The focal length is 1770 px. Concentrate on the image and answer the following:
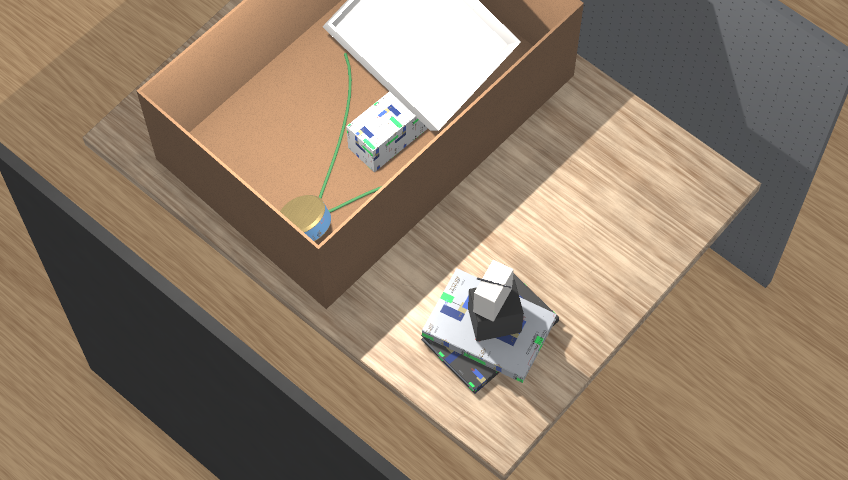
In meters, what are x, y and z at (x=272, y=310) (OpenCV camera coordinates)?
(-0.313, 0.146, 3.665)

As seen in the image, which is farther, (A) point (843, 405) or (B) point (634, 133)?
(A) point (843, 405)

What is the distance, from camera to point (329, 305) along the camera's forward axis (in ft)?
9.291

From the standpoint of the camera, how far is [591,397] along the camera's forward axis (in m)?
3.577

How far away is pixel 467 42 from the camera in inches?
114.59

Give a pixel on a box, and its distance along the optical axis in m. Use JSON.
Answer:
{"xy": [383, 131], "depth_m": 2.888}

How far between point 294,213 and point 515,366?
0.438 m

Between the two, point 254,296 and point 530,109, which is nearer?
point 530,109

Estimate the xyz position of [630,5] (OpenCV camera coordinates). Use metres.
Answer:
(0.378, -0.430, 3.246)

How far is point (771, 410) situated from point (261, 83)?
50.15 inches

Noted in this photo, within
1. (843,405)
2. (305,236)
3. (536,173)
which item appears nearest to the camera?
(305,236)

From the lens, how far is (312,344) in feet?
11.911

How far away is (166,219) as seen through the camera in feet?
12.333

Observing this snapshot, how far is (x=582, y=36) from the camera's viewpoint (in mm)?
3450

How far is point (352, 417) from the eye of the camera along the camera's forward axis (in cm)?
356.0

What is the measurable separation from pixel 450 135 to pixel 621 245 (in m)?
0.353

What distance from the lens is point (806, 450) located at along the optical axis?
3.525 m

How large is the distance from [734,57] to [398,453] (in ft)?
3.400
